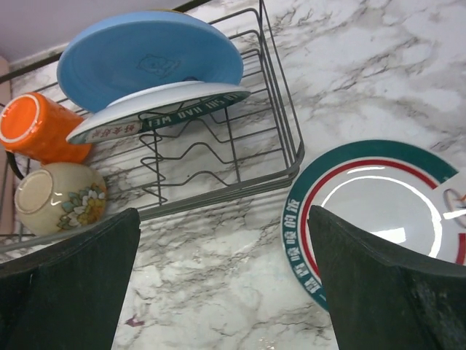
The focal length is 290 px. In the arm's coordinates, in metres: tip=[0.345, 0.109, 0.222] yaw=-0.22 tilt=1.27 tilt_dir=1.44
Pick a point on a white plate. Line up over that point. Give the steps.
White plate: at (178, 102)
Where the gripper would land: (281, 256)
Offset right in the image: about -0.058 m
Offset up in the image: about 0.115 m
Image right, in the arm's axes = (cos(yaw), sin(yaw)) = (cos(-0.22), sin(-0.22)) = (0.976, -0.218)
Image up, in the arm's axes = (-sin(yaw), cos(yaw)) = (0.218, 0.976)
Move = offset right * image right + offset up * image up = -0.058 * (0.976, -0.218) + 0.115 * (0.218, 0.976) = (-0.032, 0.125) m
Goal = tip + move = (0.345, 0.109) + (-0.032, 0.125) = (0.313, 0.234) m
Length of the move = sqrt((-0.032)^2 + 0.125^2) = 0.129 m
Lined up before the move (within 0.02 m)? 0.129 >= 0.02, so no
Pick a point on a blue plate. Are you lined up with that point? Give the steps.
Blue plate: at (128, 54)
Where the gripper would land: (281, 256)
Offset right in the image: about -0.112 m
Offset up in the image: about 0.179 m
Image right, in the arm's axes = (cos(yaw), sin(yaw)) = (cos(-0.22), sin(-0.22)) = (0.976, -0.218)
Image up, in the arm's axes = (-sin(yaw), cos(yaw)) = (0.218, 0.976)
Move = offset right * image right + offset up * image up = -0.112 * (0.976, -0.218) + 0.179 * (0.218, 0.976) = (-0.070, 0.199) m
Goal = tip + move = (0.345, 0.109) + (-0.070, 0.199) = (0.275, 0.308) m
Length of the move = sqrt((-0.070)^2 + 0.199^2) = 0.211 m
Lined up (within 0.02 m)? 0.211 >= 0.02, so no
